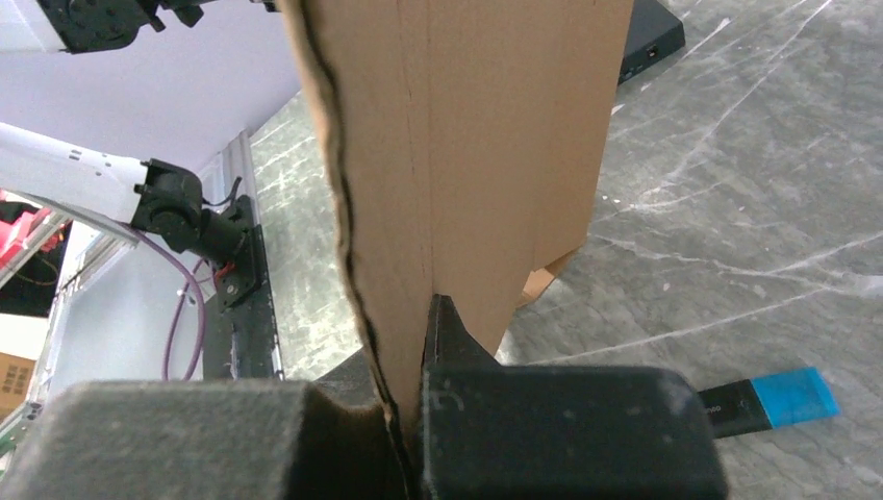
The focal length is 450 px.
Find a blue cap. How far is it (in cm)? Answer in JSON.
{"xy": [796, 396], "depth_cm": 23.9}
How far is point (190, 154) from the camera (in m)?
0.821
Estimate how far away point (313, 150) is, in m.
0.665
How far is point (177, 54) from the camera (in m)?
0.706
